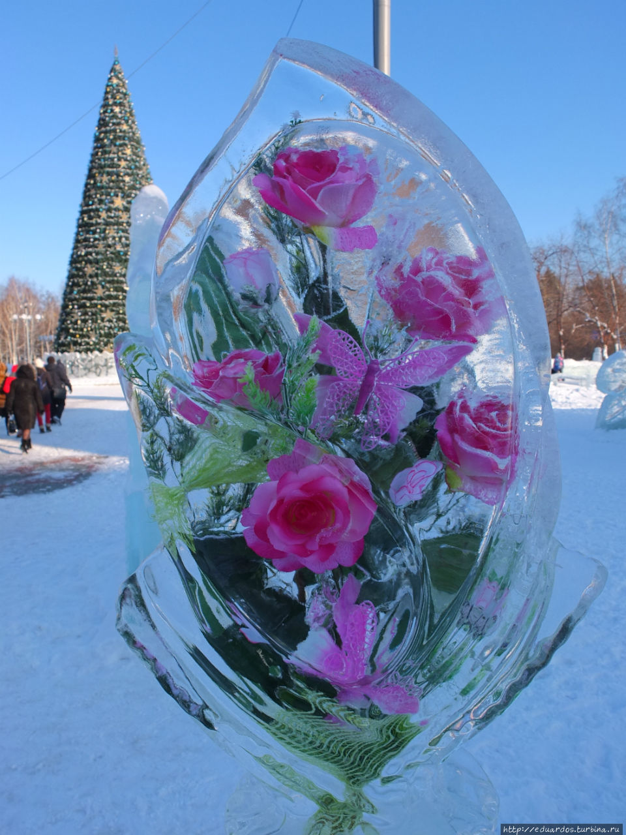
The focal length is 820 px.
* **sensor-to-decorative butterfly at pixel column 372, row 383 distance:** 26.0 inches
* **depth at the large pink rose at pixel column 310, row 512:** 24.8 inches
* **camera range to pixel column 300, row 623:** 26.7 inches
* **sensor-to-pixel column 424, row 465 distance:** 26.1 inches
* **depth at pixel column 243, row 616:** 26.7 inches
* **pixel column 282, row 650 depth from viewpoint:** 26.8 inches
